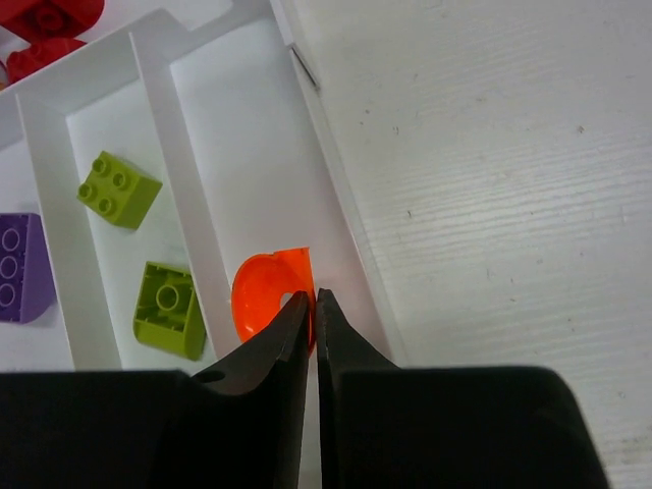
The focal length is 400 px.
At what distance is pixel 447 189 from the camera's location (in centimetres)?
19.8

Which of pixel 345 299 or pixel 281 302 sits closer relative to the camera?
pixel 281 302

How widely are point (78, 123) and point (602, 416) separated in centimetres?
32.7

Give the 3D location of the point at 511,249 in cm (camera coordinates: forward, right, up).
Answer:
(18.9, 8.7, -0.1)

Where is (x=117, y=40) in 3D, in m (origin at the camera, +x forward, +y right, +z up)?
(0.213, -0.113, 0.111)

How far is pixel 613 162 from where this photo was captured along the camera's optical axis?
182 mm

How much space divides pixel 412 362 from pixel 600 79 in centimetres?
16.0

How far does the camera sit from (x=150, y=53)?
22.1 cm

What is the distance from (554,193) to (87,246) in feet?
0.837

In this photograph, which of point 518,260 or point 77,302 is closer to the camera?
point 518,260

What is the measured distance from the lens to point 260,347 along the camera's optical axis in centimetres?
9.2

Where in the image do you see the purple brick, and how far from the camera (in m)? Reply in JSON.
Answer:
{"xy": [20, 267], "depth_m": 0.230}

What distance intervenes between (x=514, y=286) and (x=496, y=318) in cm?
1.7

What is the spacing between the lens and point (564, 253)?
18.3 cm

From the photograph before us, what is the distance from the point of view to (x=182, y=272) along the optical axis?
0.200m

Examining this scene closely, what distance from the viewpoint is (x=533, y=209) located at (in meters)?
0.188

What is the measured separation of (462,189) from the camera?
0.646 ft

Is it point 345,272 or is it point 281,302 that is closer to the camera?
point 281,302
